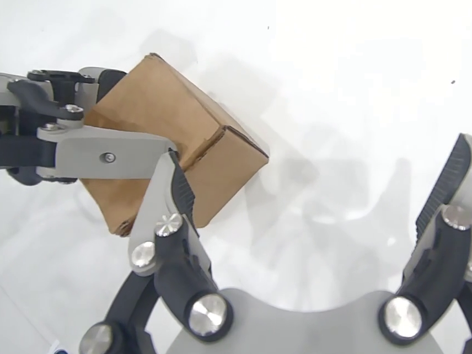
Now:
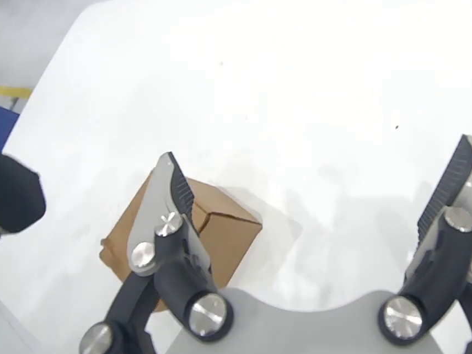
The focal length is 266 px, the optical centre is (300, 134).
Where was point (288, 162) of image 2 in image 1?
[313, 91]
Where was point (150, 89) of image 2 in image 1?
out of view
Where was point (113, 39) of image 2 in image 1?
out of view
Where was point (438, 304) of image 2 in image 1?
on the gripper
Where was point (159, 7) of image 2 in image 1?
out of view
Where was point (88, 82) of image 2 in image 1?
out of view
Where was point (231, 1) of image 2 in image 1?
out of view
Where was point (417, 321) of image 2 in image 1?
on the gripper
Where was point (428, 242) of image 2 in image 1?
on the gripper
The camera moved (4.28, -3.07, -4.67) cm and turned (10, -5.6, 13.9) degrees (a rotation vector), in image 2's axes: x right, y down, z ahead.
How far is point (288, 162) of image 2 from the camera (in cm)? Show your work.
Match in image 1: (313, 91)
Lens distortion: small
Corrected for the turn = (313, 91) rotated by (-10, 5.6, -13.9) degrees = (334, 132)
Parallax in x = 334 - 288 = 46 px
Pixels from centre = 334 - 300 = 34 px
Depth = (focal length × move right - pixels from centre × move ahead) / parallax = (266 × 4.28 - 34 × (-4.67)) / 46 = (1138.48 - (-158.78)) / 46 = 1297.26 / 46 = 28.2 cm
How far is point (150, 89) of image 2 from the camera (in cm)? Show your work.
Match in image 1: out of view, so can't triangulate
Depth by eye ≈ 40.5 cm
